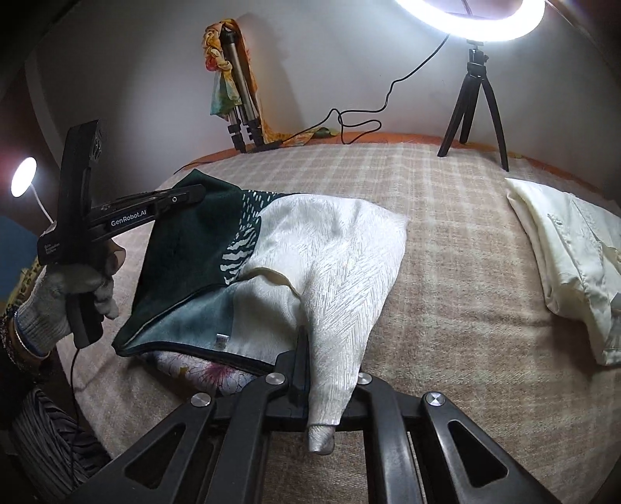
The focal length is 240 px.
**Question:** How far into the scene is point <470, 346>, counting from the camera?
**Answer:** 13 cm.

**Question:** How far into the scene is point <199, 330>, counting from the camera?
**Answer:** 15 cm.

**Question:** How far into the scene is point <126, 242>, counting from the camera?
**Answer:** 34 cm.

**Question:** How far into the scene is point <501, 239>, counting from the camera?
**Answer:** 18 cm.

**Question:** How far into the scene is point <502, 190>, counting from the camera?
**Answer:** 23 cm.

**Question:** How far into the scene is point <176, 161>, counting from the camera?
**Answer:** 64 cm.

